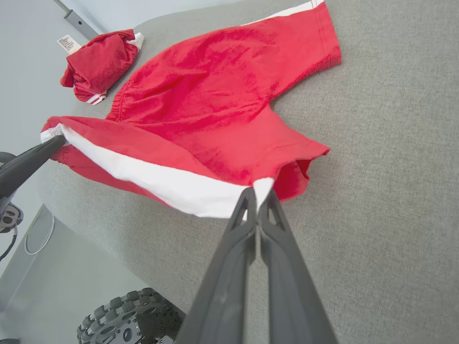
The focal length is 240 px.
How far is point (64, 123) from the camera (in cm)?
23.2
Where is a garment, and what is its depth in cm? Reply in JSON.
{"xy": [100, 62], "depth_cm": 41.0}
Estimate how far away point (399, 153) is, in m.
0.20
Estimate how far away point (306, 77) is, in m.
0.28
